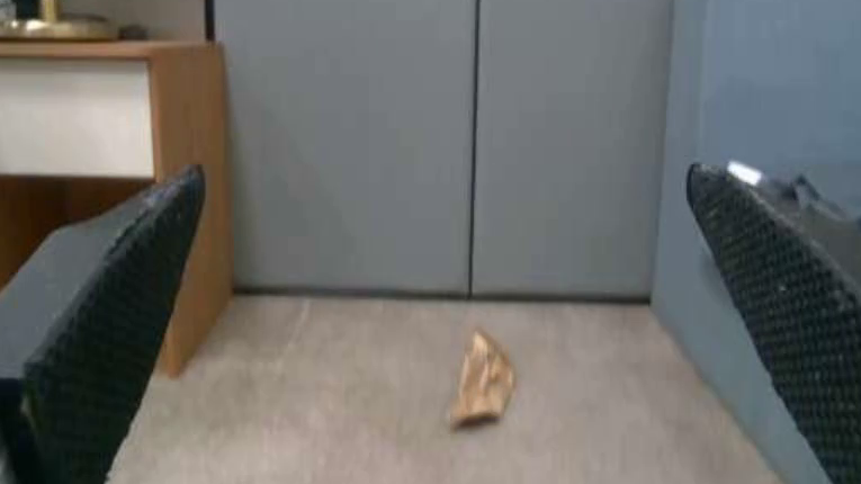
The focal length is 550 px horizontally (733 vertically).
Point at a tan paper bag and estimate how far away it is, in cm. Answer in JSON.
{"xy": [484, 381], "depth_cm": 93.0}
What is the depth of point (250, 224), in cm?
126.0
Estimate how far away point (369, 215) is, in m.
1.238
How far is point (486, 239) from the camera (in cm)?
123.1
